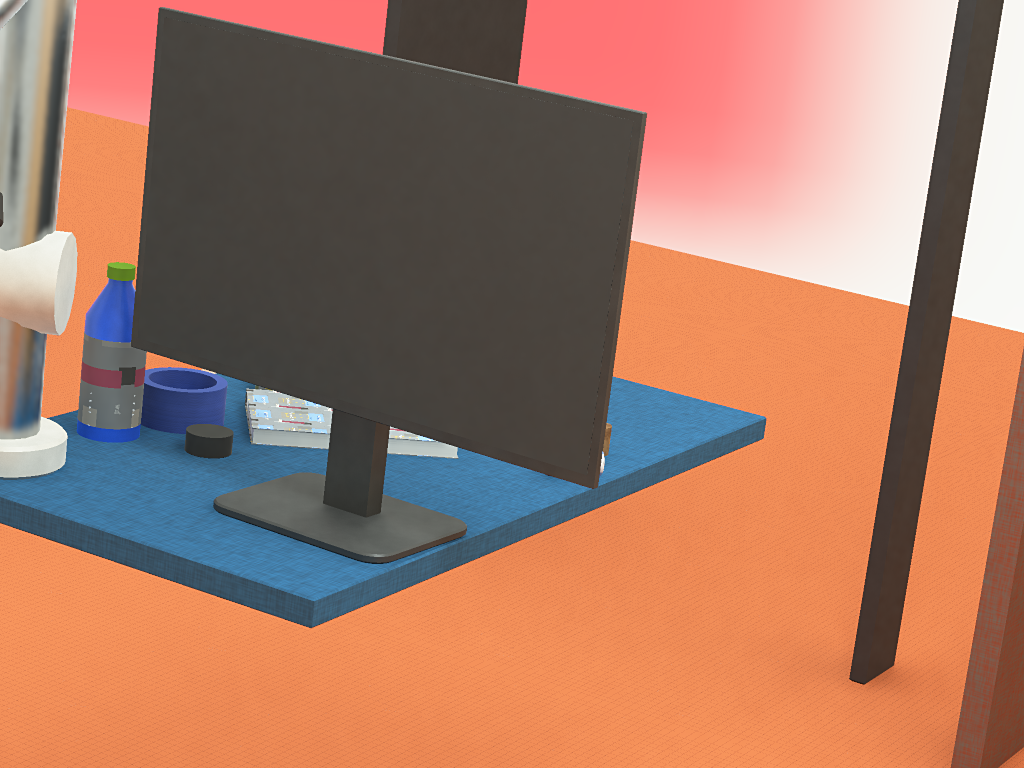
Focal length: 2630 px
Between the spot at [966, 346] and the monitor at [384, 262], the greater distance from the camera belongs to the spot at [966, 346].
The bottle at [111, 363] sits 2.81 m from the camera.
The spot at [612, 139] lies at a distance from the cap at [209, 441] of about 0.64 m.
The distance from the spot at [227, 354] to the monitor at [384, 262] is 0.23 m.
